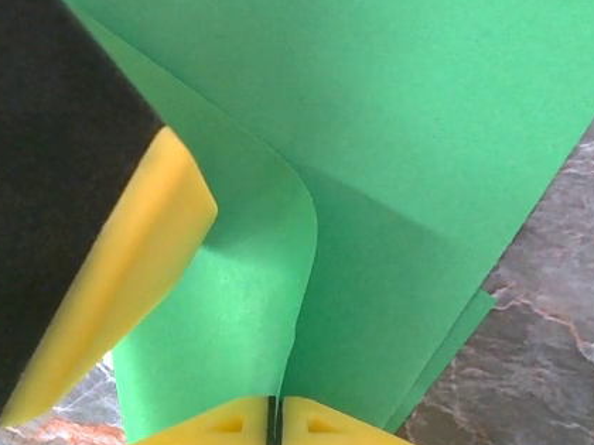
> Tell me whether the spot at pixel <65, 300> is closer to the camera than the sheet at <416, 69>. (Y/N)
Y.
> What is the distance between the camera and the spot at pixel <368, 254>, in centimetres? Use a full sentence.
The distance from the camera to the spot at pixel <368, 254> is 9.0 centimetres.
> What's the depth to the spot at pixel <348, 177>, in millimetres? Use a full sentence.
Measured from the camera, the spot at pixel <348, 177> is 90 millimetres away.
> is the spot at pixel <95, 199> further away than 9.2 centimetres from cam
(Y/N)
N.
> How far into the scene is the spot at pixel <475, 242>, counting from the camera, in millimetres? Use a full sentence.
The depth of the spot at pixel <475, 242> is 86 millimetres.
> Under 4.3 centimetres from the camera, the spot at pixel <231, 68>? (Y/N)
N.
